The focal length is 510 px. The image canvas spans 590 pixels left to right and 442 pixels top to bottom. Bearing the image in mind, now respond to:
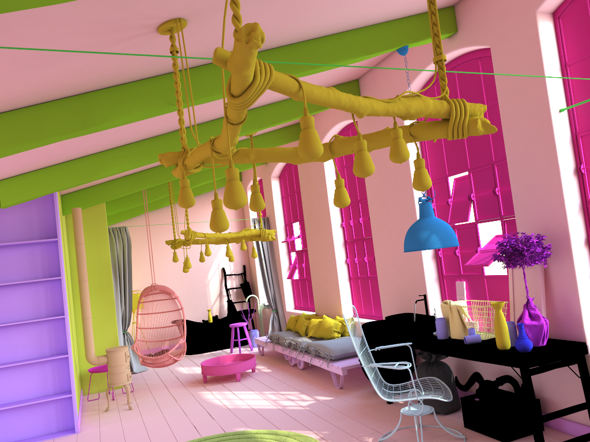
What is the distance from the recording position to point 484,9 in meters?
4.84

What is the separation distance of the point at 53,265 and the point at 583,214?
5860 millimetres

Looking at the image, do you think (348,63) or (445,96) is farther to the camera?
(348,63)

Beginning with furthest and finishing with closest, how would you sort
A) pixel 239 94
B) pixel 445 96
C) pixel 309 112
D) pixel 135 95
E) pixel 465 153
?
pixel 309 112
pixel 465 153
pixel 135 95
pixel 445 96
pixel 239 94

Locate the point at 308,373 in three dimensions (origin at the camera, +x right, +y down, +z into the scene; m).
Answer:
(0.21, 2.23, 7.75)

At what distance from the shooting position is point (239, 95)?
6.29 ft

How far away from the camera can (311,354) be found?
7372mm

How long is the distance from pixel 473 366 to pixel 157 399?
4425 mm

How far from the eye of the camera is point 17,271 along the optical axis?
623 centimetres

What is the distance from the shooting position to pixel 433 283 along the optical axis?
6.11 m

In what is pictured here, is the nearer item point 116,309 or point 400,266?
point 400,266

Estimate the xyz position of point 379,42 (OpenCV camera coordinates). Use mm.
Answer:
(797, -1740, 4825)

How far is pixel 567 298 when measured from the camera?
4.27 m

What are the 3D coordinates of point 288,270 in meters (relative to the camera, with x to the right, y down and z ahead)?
(-0.14, 0.91, 10.69)

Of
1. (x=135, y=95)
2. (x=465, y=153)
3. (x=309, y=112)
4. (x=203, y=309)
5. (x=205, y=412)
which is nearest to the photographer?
(x=135, y=95)

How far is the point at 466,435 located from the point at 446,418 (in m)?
0.51

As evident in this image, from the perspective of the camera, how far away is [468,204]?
552 centimetres

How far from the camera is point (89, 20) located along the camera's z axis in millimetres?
2790

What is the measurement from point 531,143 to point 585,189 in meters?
0.58

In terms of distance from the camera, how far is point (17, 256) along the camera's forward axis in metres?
6.25

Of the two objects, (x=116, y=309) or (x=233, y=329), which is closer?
(x=116, y=309)

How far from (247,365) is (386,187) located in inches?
138

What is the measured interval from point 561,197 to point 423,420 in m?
2.52
